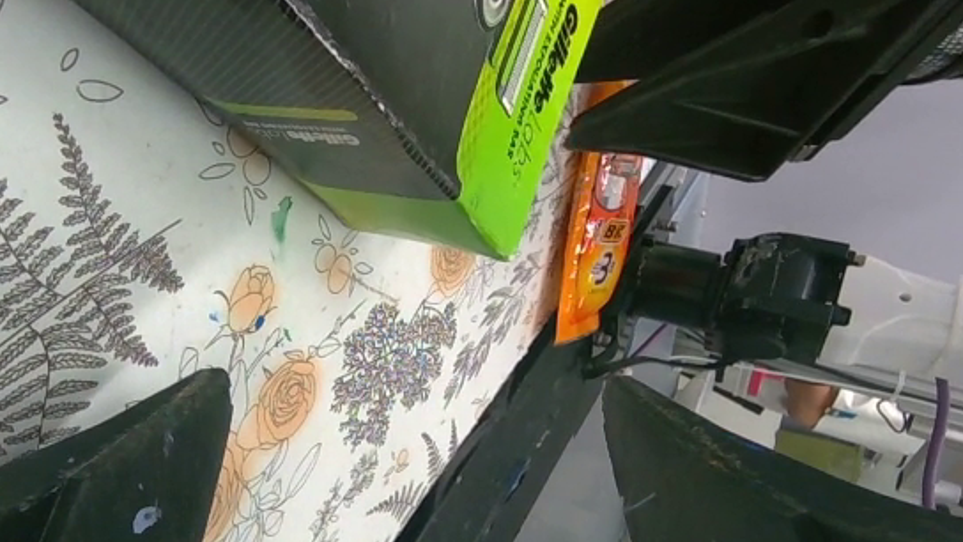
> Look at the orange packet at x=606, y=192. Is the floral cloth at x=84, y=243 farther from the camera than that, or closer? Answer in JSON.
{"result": "closer"}
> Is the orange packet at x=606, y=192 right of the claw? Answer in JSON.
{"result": true}
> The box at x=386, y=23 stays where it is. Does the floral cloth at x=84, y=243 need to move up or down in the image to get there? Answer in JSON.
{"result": "up"}
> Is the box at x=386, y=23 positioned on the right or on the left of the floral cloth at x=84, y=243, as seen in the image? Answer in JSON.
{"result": "right"}
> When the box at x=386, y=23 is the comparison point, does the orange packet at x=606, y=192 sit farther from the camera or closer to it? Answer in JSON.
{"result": "farther"}
